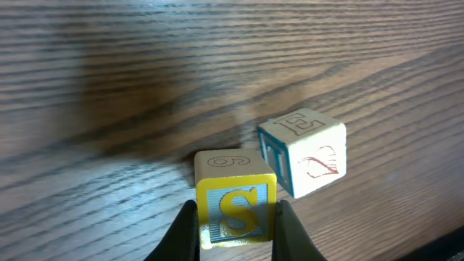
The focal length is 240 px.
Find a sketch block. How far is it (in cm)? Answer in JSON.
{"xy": [303, 136], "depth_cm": 10.2}
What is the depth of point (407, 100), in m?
0.162
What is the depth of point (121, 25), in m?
0.088
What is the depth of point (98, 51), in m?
0.088
